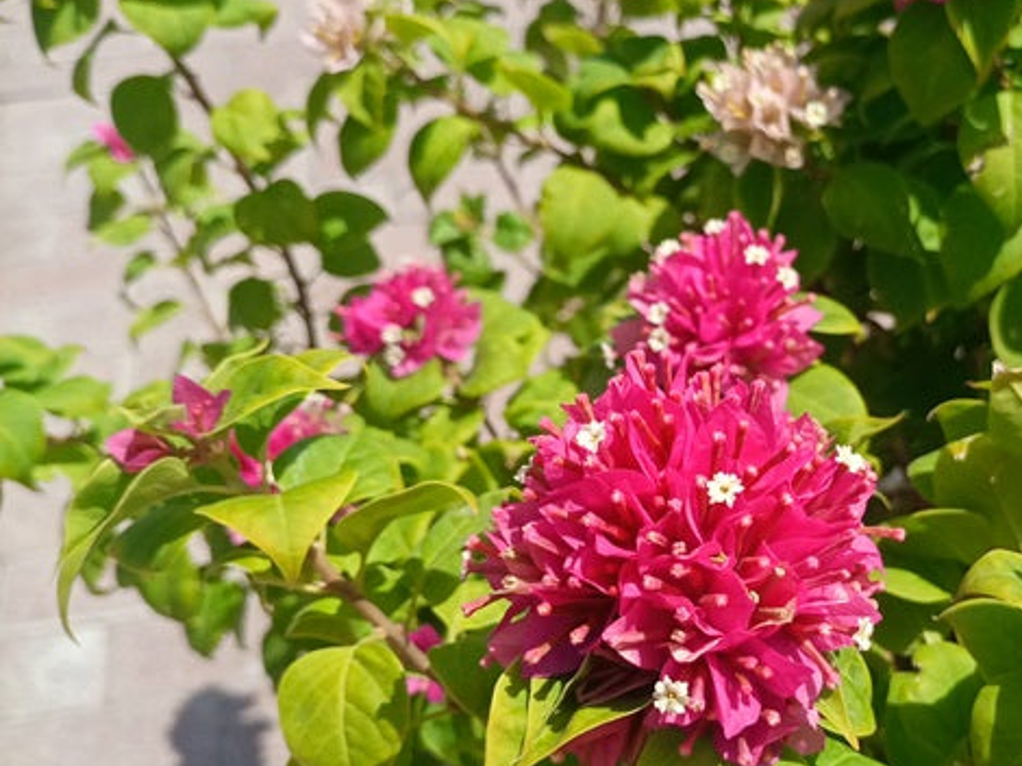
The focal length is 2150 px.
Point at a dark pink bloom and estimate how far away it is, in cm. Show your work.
Location: (688, 564)
Edges: (579, 399), (814, 747)
Span in pixels = sqrt((814 - 579)^2 + (747 - 399)^2) = 420 px
Real span ≈ 10.2 cm
Depth = focal length * real span / span in pixels = 2150 * 10.2 / 420 = 52.2 cm
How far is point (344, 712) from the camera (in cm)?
58.5
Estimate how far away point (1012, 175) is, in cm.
72.6
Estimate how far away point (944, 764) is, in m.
0.64
